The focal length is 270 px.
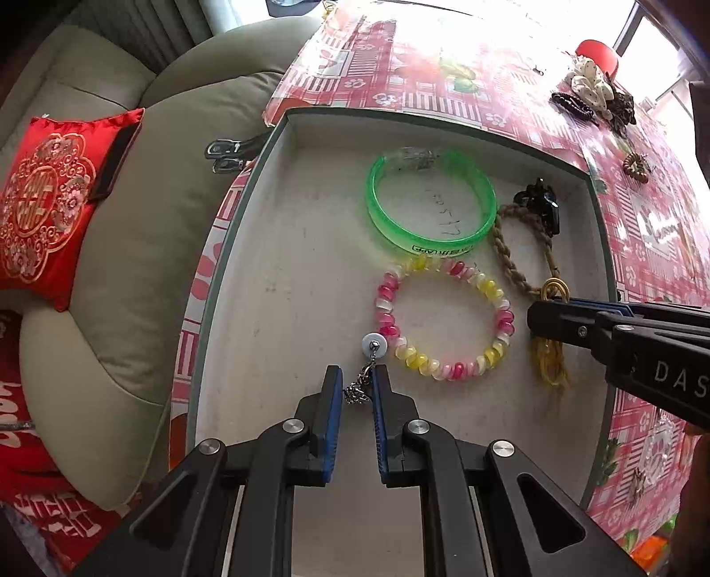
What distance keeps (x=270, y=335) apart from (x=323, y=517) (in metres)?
0.104

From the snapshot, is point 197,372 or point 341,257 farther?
point 341,257

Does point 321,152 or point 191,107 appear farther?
point 191,107

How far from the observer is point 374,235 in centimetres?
14.6

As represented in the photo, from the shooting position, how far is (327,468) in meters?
0.067

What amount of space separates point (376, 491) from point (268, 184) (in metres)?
0.175

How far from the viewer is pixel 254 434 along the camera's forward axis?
0.410 feet

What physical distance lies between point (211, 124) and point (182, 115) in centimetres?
9.1

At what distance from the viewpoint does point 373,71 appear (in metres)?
0.193

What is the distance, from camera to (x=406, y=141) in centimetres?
14.7

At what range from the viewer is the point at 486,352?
126 millimetres

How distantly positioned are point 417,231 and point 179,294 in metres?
0.291

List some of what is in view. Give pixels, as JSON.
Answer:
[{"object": "pink-and-yellow beaded bracelet", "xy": [443, 310]}]

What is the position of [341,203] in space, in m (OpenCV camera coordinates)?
(-0.010, -0.058, 0.152)

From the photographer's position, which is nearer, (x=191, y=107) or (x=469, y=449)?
(x=469, y=449)

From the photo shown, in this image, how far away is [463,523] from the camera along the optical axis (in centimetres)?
4.2

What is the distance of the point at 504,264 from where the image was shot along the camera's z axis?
0.139 meters

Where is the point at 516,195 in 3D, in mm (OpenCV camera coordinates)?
(104, -70, 149)
